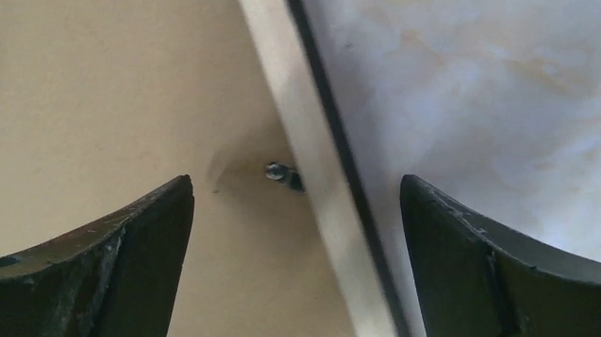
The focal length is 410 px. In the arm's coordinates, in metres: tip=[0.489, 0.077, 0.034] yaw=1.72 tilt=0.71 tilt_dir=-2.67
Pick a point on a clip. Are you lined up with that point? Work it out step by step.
Clip: at (282, 173)
Where the gripper would land if lowered straight down: (300, 181)
Offset right in the picture ≈ -0.008 m
Offset up in the picture ≈ 0.001 m
Picture right, in the arm's axes = (cos(yaw), sin(yaw)) = (cos(1.72), sin(1.72)) = (-0.149, 0.989)
Picture up, in the arm's axes = (-sin(yaw), cos(yaw)) = (-0.989, -0.149)
Move = offset right × picture right + offset up × picture up = -0.008 × (-0.149, 0.989) + 0.001 × (-0.989, -0.149) = (0.000, -0.008) m
New position = tip + move = (0.489, 0.077) + (0.000, -0.008) = (0.489, 0.069) m
Length of the move = √(0.000² + (-0.008)²) = 0.008 m
Lined up (within 0.02 m)? 0.008 < 0.02, so yes
